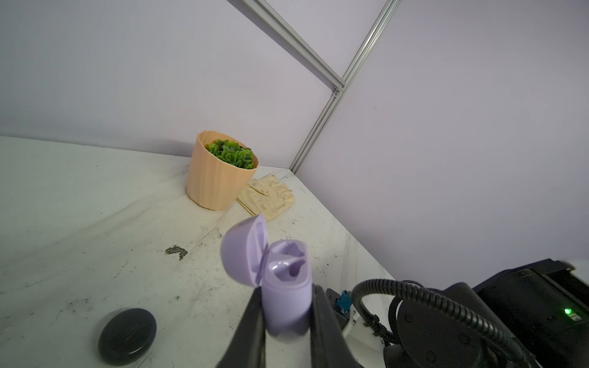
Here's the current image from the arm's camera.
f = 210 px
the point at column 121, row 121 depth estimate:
44 cm
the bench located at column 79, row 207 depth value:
31 cm
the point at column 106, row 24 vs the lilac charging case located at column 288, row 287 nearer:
the lilac charging case located at column 288, row 287
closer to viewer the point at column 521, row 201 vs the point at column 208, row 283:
the point at column 208, row 283
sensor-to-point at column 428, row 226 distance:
67 cm
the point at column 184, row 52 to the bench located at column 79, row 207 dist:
33 cm
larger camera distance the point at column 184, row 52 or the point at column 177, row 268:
the point at column 184, row 52
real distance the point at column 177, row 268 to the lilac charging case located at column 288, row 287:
31 cm
